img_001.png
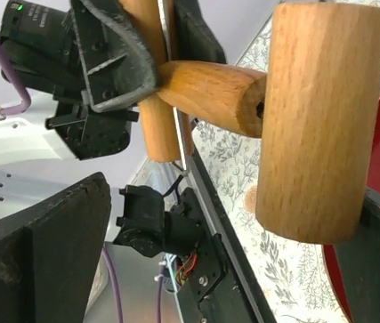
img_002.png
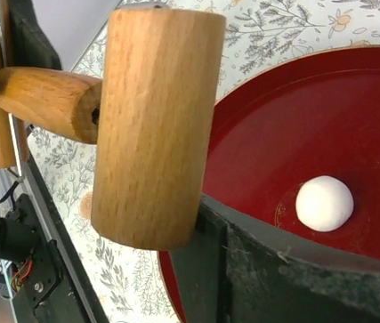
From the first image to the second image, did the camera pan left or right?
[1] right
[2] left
[1]
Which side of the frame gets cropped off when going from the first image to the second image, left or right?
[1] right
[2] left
[2]
